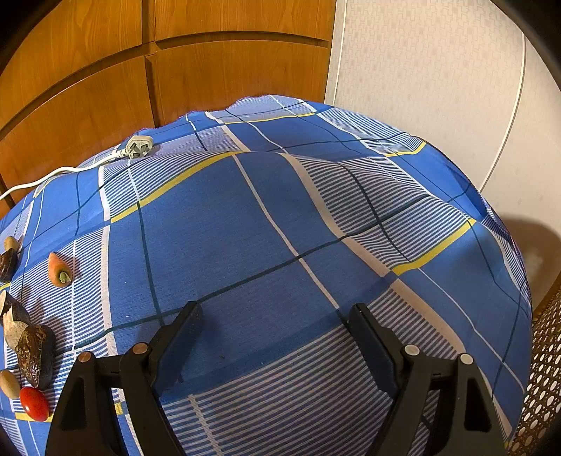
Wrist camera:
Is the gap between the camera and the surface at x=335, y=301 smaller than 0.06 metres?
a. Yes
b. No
b.
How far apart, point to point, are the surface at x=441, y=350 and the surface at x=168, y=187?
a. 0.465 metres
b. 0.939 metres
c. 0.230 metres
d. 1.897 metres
c.
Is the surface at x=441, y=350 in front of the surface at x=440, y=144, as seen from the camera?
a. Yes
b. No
a.
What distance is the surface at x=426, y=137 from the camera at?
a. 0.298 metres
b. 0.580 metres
a.
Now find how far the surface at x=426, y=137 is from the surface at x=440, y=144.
0.031 metres
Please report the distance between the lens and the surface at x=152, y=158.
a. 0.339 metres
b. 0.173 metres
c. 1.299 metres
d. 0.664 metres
b.
